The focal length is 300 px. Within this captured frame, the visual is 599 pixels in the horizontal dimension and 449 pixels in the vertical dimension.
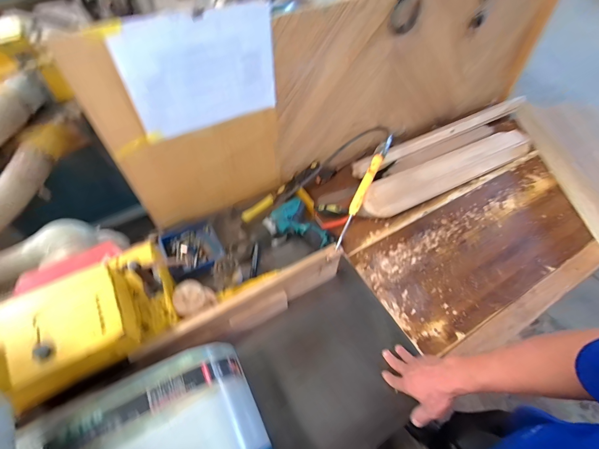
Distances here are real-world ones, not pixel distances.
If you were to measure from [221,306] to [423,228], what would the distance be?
637 mm

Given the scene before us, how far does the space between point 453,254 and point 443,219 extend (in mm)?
131

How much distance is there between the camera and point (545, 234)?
945 mm

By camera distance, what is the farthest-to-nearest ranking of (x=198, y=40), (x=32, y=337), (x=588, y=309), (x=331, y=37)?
(x=588, y=309) → (x=331, y=37) → (x=198, y=40) → (x=32, y=337)

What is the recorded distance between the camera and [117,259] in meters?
0.64

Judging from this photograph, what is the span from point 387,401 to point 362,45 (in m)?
0.85

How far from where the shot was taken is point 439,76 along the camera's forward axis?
3.304ft

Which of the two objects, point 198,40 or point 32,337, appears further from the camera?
point 198,40

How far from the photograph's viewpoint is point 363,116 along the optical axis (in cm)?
94.5

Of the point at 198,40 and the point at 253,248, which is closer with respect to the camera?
the point at 198,40

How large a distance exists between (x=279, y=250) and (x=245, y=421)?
409mm

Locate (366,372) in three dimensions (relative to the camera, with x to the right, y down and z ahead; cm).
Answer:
(14.5, 32.0, 63.6)

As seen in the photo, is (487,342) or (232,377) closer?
(232,377)

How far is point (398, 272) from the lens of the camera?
80.1cm

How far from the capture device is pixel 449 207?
0.97 m

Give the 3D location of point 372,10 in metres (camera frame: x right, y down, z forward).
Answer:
(0.174, -0.512, 0.705)

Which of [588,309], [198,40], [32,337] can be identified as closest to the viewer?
[32,337]

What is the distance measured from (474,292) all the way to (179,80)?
85.5 cm

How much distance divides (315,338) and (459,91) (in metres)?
1.11

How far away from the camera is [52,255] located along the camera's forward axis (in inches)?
28.06

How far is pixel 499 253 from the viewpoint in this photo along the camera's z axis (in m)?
0.88

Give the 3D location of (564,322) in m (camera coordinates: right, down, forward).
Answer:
(1.551, 0.574, 1.729)

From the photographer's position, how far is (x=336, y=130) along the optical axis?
0.94 metres
